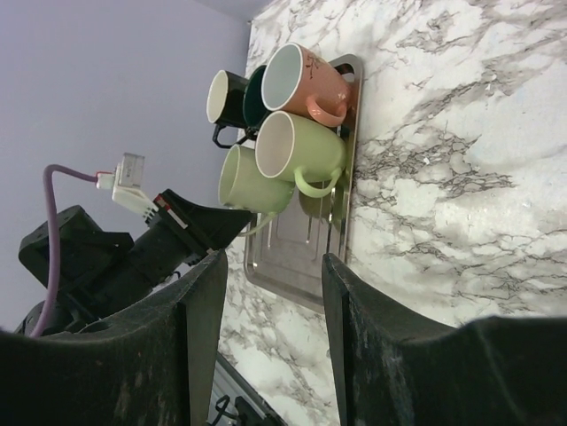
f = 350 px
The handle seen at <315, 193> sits 10 inches from the gripper's fingertips.
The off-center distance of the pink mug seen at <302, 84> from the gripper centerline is 1 inch to the right.
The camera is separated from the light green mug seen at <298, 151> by 16 inches.
